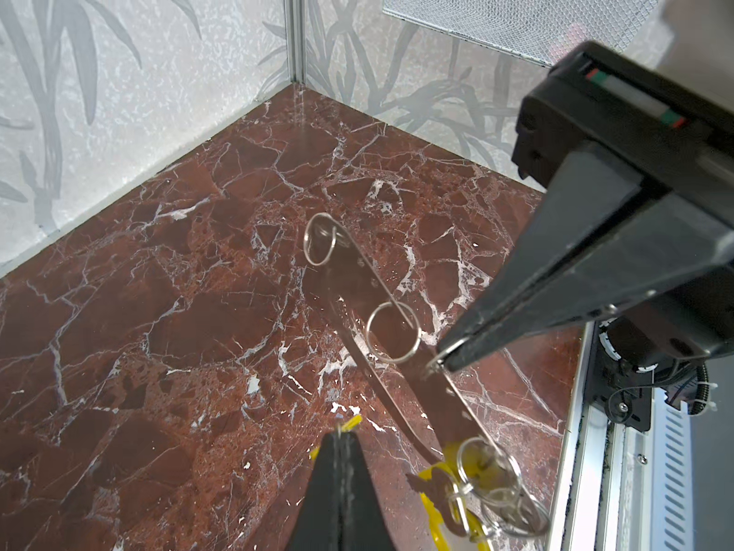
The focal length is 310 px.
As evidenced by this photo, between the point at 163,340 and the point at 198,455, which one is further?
the point at 163,340

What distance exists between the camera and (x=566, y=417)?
39.8 centimetres

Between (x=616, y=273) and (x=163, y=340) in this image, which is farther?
(x=163, y=340)

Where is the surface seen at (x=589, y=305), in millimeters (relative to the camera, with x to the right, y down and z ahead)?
(65, 8, 97)

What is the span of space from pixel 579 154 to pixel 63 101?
1.965ft

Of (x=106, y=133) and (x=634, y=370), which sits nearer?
(x=634, y=370)

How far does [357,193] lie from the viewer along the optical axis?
1.821ft

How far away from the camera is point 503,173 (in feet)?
2.29

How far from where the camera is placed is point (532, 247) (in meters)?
0.10

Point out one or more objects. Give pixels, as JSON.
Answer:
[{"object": "keyring", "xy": [359, 286]}]

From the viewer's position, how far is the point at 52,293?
37.5 centimetres

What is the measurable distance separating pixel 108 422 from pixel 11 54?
422mm

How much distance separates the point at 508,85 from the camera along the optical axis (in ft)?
1.96

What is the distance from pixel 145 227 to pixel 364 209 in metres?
0.35

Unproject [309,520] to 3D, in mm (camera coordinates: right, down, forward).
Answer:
(-12, 46, 62)

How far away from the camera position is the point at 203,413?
33.4 cm

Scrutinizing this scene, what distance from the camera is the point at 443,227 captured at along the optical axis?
21.24 inches

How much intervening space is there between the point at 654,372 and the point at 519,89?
47.5 centimetres
